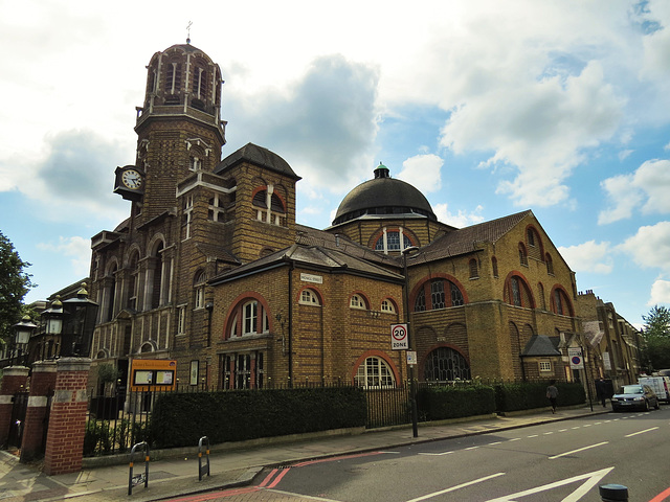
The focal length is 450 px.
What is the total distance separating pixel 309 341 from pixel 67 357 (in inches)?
385

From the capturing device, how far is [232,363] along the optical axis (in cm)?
2048

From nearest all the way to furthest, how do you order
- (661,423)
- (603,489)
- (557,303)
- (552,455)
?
(603,489) < (552,455) < (661,423) < (557,303)

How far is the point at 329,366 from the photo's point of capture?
18.8 metres

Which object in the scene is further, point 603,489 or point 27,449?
point 27,449

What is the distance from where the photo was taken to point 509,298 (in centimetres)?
2905

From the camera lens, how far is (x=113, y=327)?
104 ft

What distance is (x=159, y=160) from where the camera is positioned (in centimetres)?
3428

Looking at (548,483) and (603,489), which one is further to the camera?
(548,483)

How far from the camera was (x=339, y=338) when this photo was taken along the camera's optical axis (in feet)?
63.4

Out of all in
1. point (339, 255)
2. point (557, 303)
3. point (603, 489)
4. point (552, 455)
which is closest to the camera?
point (603, 489)

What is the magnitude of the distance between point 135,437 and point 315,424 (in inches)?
218

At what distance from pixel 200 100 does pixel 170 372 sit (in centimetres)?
2821

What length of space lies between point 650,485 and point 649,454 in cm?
358

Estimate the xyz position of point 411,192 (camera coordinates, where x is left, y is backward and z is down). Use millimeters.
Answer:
(-7382, -43031, -5574)

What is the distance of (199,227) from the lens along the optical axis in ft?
85.9

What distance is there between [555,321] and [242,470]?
97.3 ft

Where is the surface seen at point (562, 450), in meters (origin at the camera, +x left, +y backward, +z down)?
(-5.86, -11.55, 5.13)

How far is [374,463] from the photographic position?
10422 mm

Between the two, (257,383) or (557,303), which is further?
(557,303)

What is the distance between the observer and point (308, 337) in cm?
1867

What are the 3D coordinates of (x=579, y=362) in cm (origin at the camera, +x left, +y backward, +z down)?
(-1326, -2433, 605)

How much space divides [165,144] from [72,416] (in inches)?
1107
